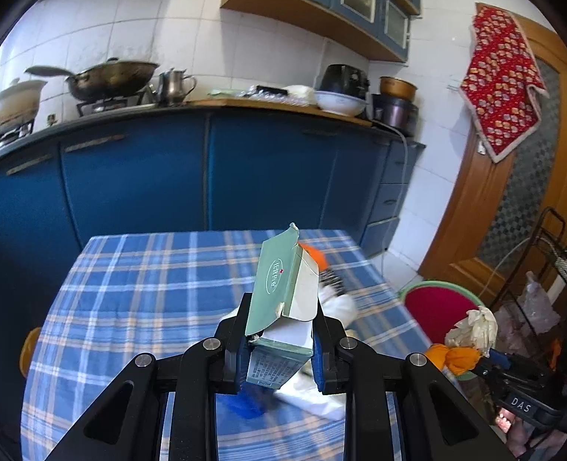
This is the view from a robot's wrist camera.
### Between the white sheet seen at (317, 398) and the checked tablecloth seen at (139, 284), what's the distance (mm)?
Best guess: 290 mm.

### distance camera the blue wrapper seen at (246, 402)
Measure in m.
0.159 m.

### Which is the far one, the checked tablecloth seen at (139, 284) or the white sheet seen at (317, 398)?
That's the checked tablecloth.

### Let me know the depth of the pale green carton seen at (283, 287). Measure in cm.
Estimated at 8.5 cm.

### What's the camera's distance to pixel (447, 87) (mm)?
It's about 889 mm away.

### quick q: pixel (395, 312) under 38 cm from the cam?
Yes

